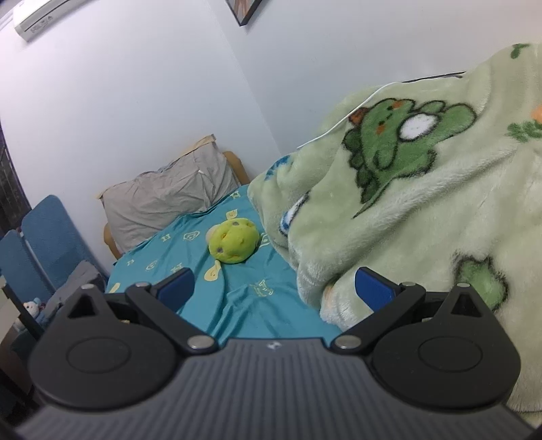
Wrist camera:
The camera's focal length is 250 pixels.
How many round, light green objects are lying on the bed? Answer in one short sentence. There is one round, light green object on the bed.
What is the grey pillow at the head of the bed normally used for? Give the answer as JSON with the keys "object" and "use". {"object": "grey pillow", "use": "resting the head on while lying down or sleeping"}
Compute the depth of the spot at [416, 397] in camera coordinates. 3.4cm
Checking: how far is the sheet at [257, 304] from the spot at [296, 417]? 44.0cm
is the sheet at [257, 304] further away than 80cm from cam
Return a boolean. false
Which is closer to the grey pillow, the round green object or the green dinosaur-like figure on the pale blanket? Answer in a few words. The round green object
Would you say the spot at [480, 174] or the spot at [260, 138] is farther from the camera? the spot at [260, 138]
